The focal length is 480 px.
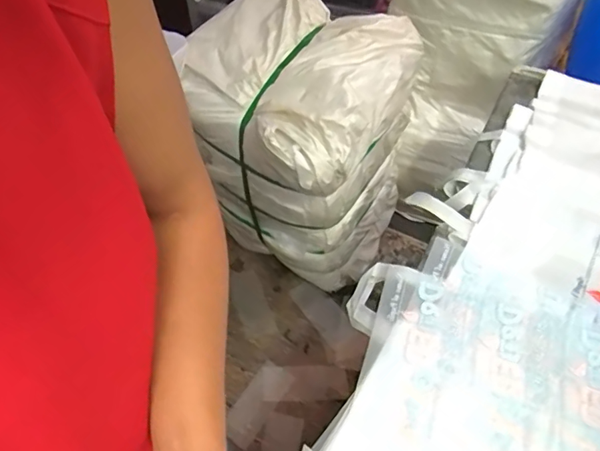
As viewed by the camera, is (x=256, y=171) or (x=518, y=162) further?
(x=256, y=171)

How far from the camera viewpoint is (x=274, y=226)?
4.381 ft

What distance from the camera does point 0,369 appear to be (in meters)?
0.229

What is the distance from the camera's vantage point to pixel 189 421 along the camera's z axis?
0.377m

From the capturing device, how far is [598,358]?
629 mm

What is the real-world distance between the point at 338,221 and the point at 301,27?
0.462 metres

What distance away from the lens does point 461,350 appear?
62.4 cm

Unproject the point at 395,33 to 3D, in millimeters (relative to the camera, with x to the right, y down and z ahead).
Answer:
(208, -420, 1060)

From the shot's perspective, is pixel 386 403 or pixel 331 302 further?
pixel 331 302

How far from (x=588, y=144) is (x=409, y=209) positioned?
873mm

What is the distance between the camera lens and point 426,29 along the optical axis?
139.2 centimetres

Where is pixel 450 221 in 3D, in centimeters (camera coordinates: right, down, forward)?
(22.4, -0.7, 73.2)

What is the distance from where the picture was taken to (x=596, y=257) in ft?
2.365

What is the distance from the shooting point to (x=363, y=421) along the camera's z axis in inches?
22.32

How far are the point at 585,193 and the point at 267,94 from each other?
0.621m

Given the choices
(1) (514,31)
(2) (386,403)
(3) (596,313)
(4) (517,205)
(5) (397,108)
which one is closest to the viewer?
(2) (386,403)

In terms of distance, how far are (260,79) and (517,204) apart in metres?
0.592

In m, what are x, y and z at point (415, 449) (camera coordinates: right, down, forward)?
(0.131, 0.255, 0.557)

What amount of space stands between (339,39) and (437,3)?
46.9cm

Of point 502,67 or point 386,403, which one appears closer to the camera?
point 386,403

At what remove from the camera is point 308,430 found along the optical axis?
4.300 feet

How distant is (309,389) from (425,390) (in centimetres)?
83.5

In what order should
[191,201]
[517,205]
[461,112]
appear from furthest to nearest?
[461,112], [517,205], [191,201]
